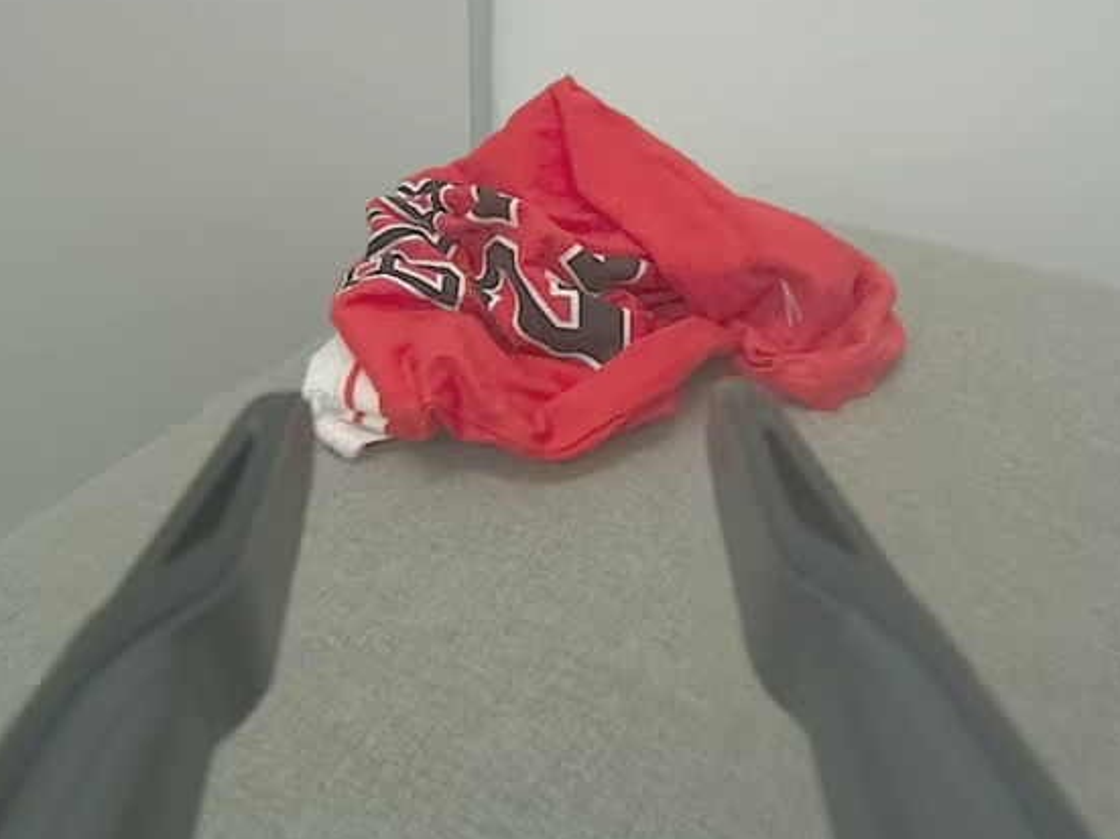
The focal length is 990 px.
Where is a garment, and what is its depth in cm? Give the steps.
Location: (566, 271)
Endpoints: (335, 311), (812, 221)
Size in pixels = √((812 - 335)² + (311 - 221)²) = 485 px
True size ≈ 19.1 cm
Distance from the camera = focal length · true size / size in pixels = 990 · 19.1 / 485 = 39.0 cm
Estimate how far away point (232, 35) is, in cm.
69.2
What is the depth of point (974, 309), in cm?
45.1
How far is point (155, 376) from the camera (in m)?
0.73
